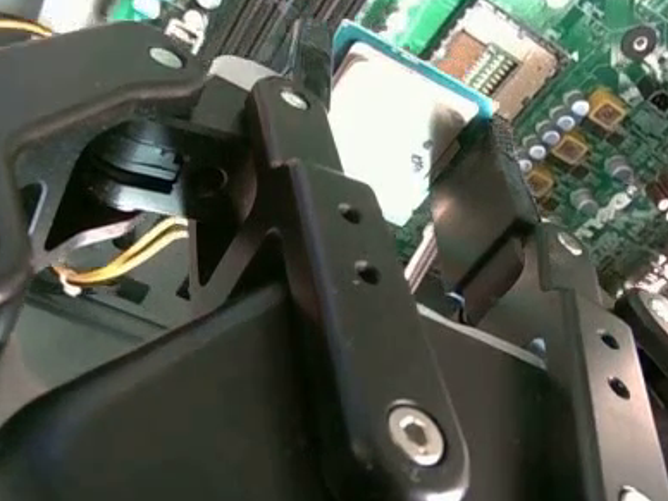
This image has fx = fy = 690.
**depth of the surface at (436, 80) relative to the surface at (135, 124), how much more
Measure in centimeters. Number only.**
4.1

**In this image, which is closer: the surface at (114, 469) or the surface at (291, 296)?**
surface at (114, 469)

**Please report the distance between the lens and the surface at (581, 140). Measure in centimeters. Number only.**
24.9

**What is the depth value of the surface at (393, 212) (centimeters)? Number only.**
16.5

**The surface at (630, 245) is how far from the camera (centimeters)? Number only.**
29.0

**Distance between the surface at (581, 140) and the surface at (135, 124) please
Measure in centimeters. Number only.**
19.0

